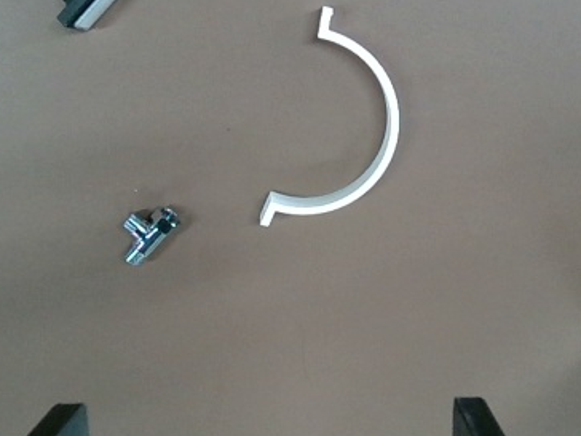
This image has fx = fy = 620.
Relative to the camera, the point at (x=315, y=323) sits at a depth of 23.5 in.
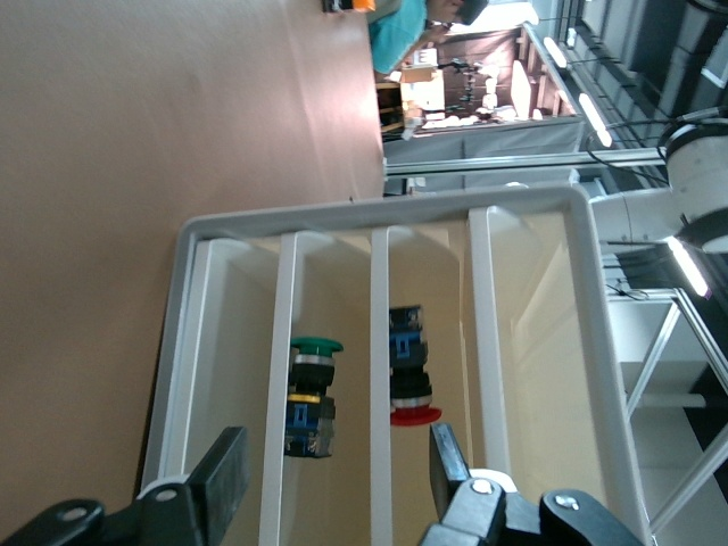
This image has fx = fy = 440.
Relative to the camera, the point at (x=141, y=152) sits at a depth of 11.3 in.
